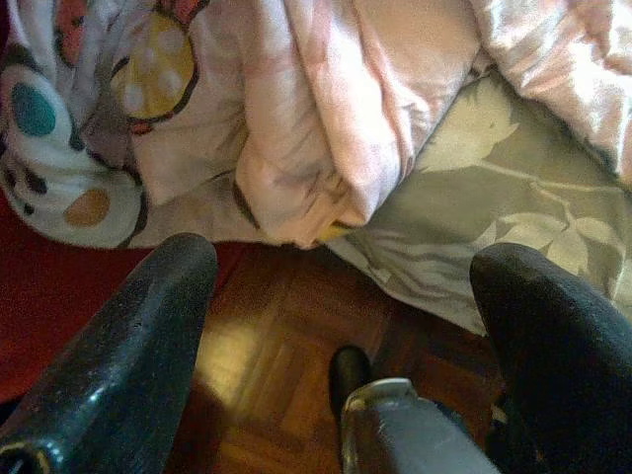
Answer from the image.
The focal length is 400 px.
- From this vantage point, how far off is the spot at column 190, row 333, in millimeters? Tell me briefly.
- The depth is 82 mm.
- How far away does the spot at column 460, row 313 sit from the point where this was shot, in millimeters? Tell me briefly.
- I'd say 432 mm.
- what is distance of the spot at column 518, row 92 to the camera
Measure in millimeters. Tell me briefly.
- Around 239 mm.
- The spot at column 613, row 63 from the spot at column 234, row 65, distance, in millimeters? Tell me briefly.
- It comes to 221 mm.
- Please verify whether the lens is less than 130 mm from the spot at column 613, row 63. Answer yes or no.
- No.
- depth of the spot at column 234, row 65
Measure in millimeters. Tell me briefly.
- Somewhere near 201 mm.
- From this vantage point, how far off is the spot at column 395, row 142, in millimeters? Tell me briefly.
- Its depth is about 219 mm.
